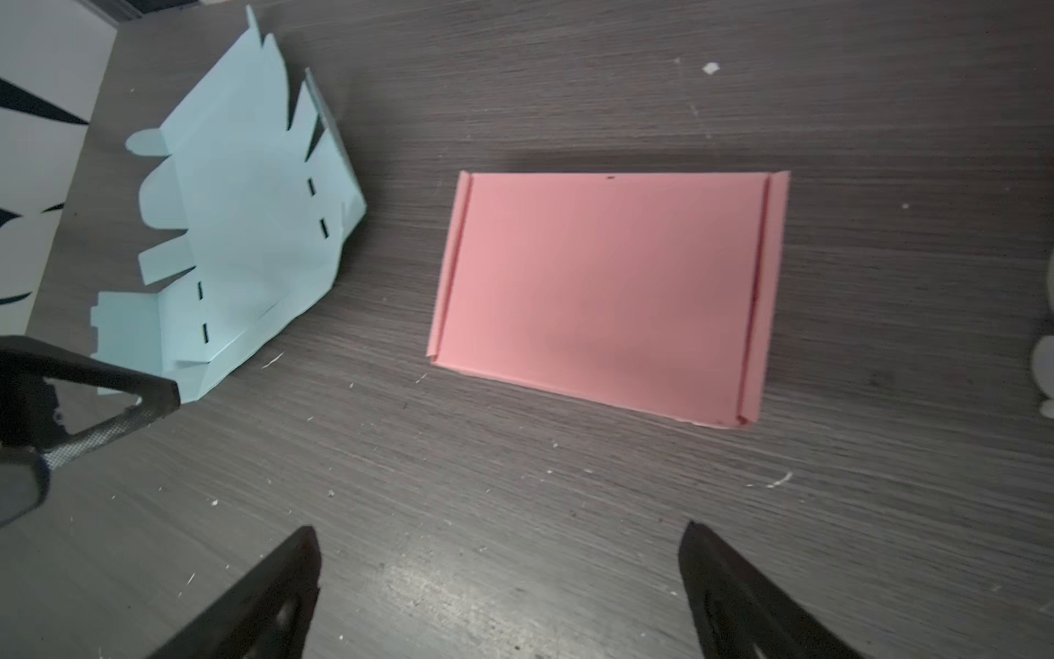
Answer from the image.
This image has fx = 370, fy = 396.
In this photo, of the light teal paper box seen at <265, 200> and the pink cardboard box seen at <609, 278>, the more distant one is the light teal paper box.
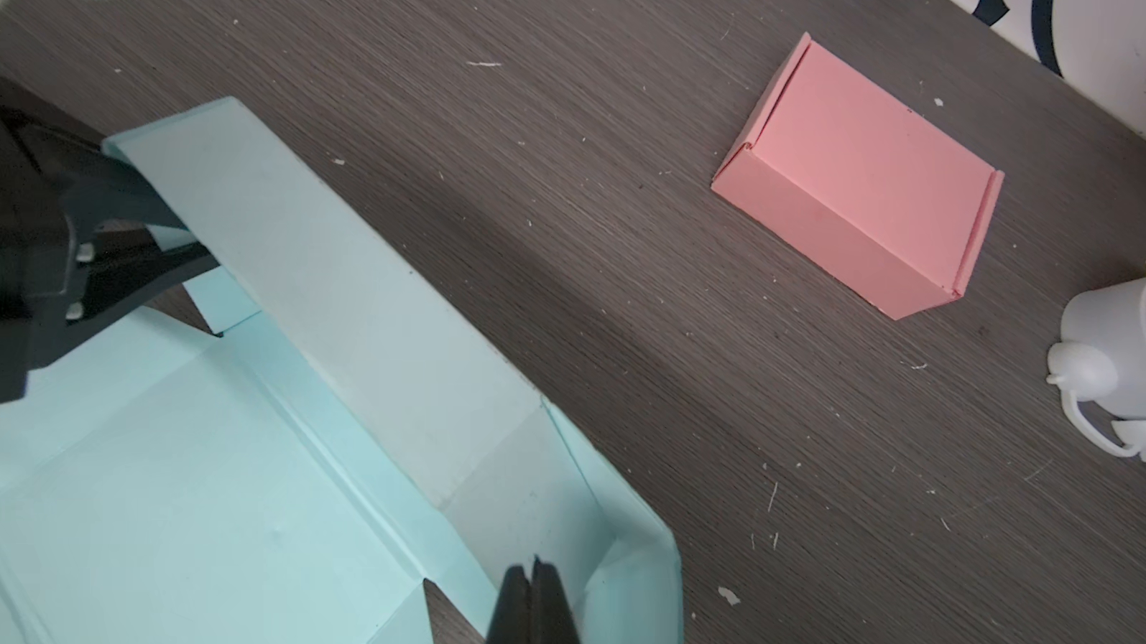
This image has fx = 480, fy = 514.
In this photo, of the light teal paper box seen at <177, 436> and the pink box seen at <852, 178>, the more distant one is the pink box.
